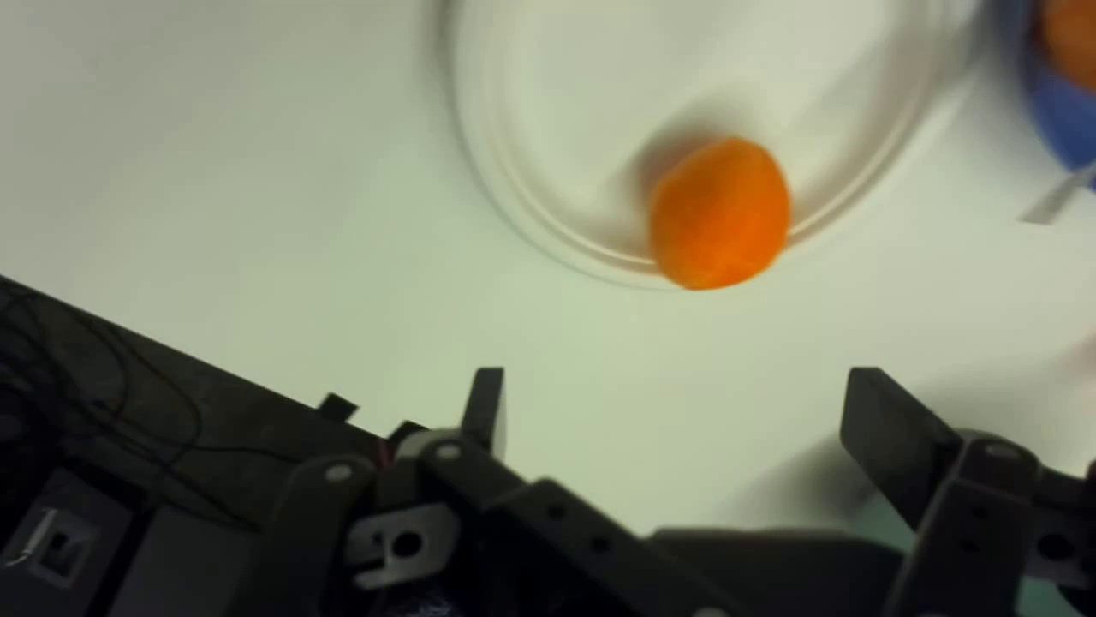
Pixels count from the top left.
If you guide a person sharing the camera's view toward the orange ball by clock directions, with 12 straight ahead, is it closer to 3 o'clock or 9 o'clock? 3 o'clock
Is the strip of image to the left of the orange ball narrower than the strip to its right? no
